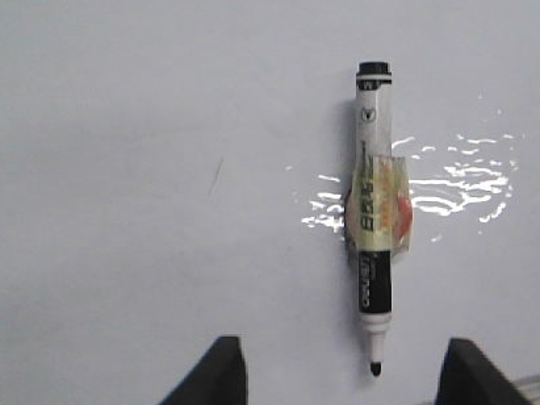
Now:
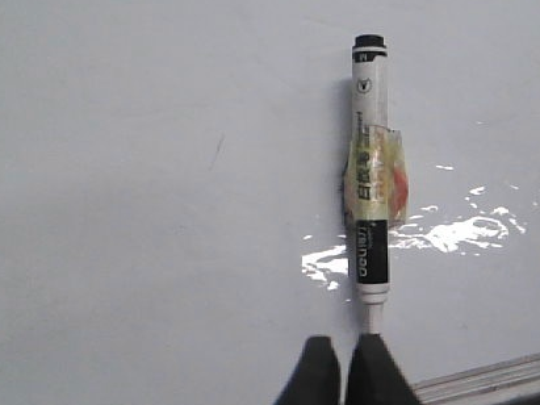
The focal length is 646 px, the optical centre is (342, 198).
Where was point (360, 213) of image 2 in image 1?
[363, 244]
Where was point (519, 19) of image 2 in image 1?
[530, 34]
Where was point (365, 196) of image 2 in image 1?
[369, 227]
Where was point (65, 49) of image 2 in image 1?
[57, 71]
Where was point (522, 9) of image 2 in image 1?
[533, 24]
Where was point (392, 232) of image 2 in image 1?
[395, 259]
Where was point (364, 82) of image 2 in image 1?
[369, 111]
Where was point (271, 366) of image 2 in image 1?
[273, 390]
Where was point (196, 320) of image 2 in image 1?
[198, 345]
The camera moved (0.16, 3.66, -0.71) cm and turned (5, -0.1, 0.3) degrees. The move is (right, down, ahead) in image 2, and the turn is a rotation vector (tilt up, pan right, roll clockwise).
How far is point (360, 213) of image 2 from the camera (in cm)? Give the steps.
Same point in image 1: (363, 244)
Lens distortion: small
With the camera's turn undone = (363, 244) rotated by (-5, 0.1, -0.3) degrees = (365, 301)
Shift in y = 301 - 213 = 88 px
Pixels from centre = 301 - 198 = 103 px
Depth = (focal length × move down - pixels from centre × move ahead) / shift = (646 × 3.66 - 103 × (-0.71)) / 88 = (2364.36 - (-73.13)) / 88 = 2437.49 / 88 = 27.7 cm
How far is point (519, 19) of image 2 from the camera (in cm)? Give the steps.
Same point in image 1: (530, 34)
Lens distortion: small
With the camera's turn undone = (530, 34) rotated by (-5, 0.1, -0.3) degrees = (527, 92)
Shift in y = 92 - 19 = 73 px
Pixels from centre = 92 - 198 = -106 px
Depth = (focal length × move down - pixels from centre × move ahead) / shift = (646 × 3.66 - (-106) × (-0.71)) / 73 = (2364.36 - 75.26) / 73 = 2289.1 / 73 = 31.4 cm
